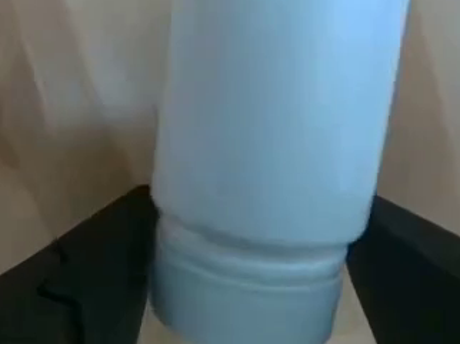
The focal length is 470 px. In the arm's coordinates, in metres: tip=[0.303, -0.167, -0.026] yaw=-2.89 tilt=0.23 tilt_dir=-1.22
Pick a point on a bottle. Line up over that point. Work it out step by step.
Bottle: at (276, 120)
Going straight down, the gripper lands at: (259, 211)
Offset right in the picture ≈ -0.001 m
Offset up in the picture ≈ 0.025 m
Picture right, in the arm's axes = (cos(yaw), sin(yaw)) = (cos(-2.89), sin(-2.89)) = (-0.969, -0.249)
Picture up, in the arm's axes = (-sin(yaw), cos(yaw)) = (0.249, -0.969)
Move = offset right * picture right + offset up * picture up = -0.001 * (-0.969, -0.249) + 0.025 * (0.249, -0.969) = (0.007, -0.024) m
New position = tip + move = (0.303, -0.167) + (0.007, -0.024) = (0.310, -0.191) m
Distance to move = sqrt(0.007^2 + (-0.024)^2) = 0.025 m
Already lined up (within 0.02 m)? 0.025 >= 0.02, so no
